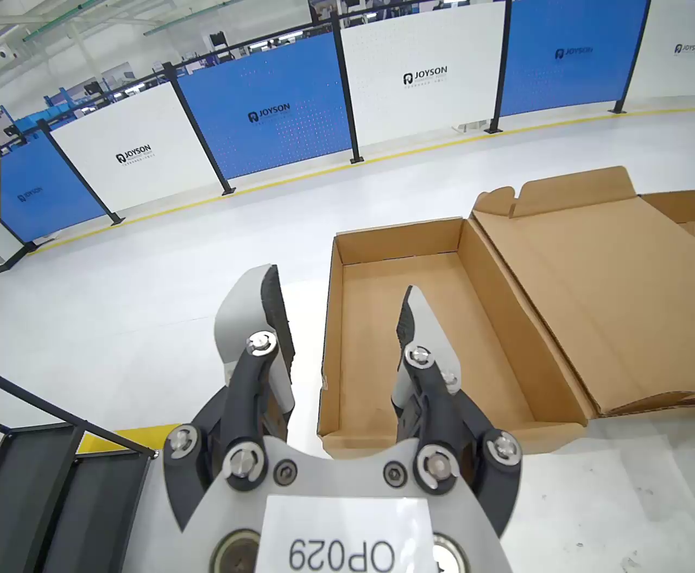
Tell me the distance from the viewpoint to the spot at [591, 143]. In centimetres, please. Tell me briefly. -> Seen from the camera, the spot at [591, 143] lies at a depth of 199 centimetres.
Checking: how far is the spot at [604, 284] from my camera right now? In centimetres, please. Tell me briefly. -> Looking through the camera, the spot at [604, 284] is about 29 centimetres away.
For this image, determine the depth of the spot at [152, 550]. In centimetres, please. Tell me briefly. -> The spot at [152, 550] lies at roughly 73 centimetres from the camera.
